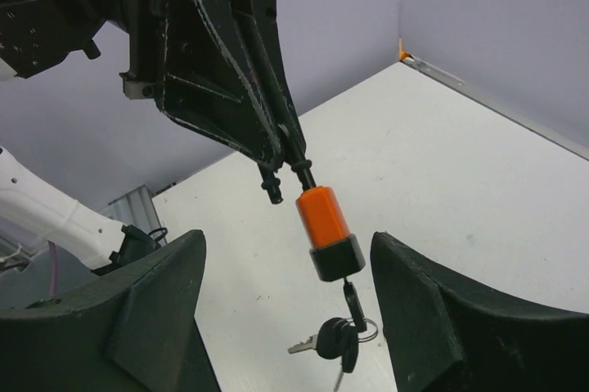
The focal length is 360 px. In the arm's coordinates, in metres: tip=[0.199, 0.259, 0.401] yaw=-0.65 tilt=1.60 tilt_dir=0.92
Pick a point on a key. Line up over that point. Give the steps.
Key: at (330, 340)
Going straight down, the gripper lands: below the image
Offset right in the image: about 0.004 m
Offset up in the image: about -0.014 m (as if seen from straight overhead; perspective puts the point's pixel above the landing spot)
Image right, in the arm's axes = (cos(yaw), sin(yaw)) = (cos(-0.65), sin(-0.65)) = (0.796, -0.605)
Image up, in the arm's axes = (-sin(yaw), cos(yaw)) = (0.605, 0.796)
Move = offset right * image right + offset up * image up = 0.004 * (0.796, -0.605) + (-0.014) * (0.605, 0.796) = (-0.005, -0.014) m
Target = tip + move = (0.199, 0.259) + (-0.005, -0.014) = (0.194, 0.245) m
Length of the move = sqrt((-0.005)^2 + (-0.014)^2) = 0.015 m
Already lined up (within 0.02 m)? 0.015 < 0.02, so yes
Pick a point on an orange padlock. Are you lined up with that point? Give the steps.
Orange padlock: at (323, 216)
Going straight down, the gripper lands: below the image
Offset right in the image: about 0.015 m
Offset up in the image: about 0.013 m
Image right, in the arm's axes = (cos(yaw), sin(yaw)) = (cos(-0.65), sin(-0.65)) = (0.796, -0.605)
Image up, in the arm's axes = (-sin(yaw), cos(yaw)) = (0.605, 0.796)
Move = offset right * image right + offset up * image up = 0.015 * (0.796, -0.605) + 0.013 * (0.605, 0.796) = (0.020, 0.001) m
Target = tip + move = (0.199, 0.259) + (0.020, 0.001) = (0.219, 0.260) m
Length of the move = sqrt(0.020^2 + 0.001^2) = 0.02002 m
Lined up (within 0.02 m)? 0.02002 >= 0.02, so no
